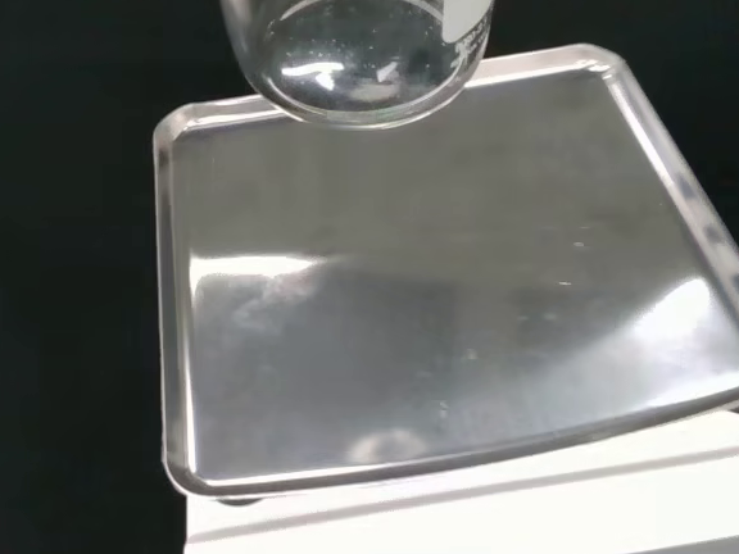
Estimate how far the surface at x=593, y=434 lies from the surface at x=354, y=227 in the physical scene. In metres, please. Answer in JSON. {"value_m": 0.106}
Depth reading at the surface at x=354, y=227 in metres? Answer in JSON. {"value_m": 0.279}
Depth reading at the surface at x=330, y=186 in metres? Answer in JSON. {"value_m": 0.291}
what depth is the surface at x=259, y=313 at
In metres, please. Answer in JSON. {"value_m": 0.258}
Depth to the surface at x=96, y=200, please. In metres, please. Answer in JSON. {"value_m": 0.296}
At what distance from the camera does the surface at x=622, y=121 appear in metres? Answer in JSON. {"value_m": 0.303}
